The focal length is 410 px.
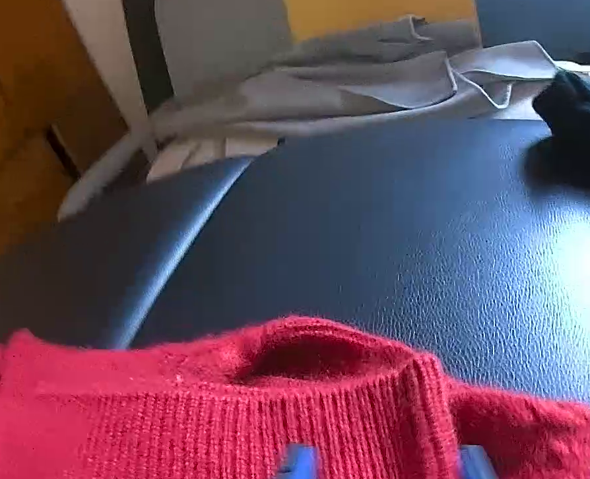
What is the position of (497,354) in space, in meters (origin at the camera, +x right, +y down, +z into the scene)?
(0.085, 0.046, 0.150)

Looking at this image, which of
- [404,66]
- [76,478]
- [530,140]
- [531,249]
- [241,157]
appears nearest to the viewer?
[76,478]

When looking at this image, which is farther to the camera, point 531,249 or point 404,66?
point 404,66

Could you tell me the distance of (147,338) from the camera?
0.26 m

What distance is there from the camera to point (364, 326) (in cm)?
19.1

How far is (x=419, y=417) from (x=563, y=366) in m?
0.07

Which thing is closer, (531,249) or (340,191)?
(531,249)

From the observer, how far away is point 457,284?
0.619 ft

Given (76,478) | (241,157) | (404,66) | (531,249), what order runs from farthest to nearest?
(404,66), (241,157), (531,249), (76,478)

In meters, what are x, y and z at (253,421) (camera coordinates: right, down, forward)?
(-0.017, 0.063, 0.133)

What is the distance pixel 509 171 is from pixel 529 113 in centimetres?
32.4

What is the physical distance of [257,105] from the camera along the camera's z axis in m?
0.73

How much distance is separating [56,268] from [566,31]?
90.6cm

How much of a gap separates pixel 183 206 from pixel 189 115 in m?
0.52

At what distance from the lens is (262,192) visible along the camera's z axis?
341 mm

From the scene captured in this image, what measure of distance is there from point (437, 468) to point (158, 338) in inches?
7.97

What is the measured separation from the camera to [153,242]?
1.187 feet

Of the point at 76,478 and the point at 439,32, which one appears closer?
the point at 76,478

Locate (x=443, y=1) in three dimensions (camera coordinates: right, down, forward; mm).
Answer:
(244, -479, 652)

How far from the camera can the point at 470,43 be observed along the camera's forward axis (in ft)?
2.14

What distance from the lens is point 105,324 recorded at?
0.974 feet

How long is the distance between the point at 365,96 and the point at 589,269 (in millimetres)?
511

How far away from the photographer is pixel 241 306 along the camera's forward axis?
240 mm
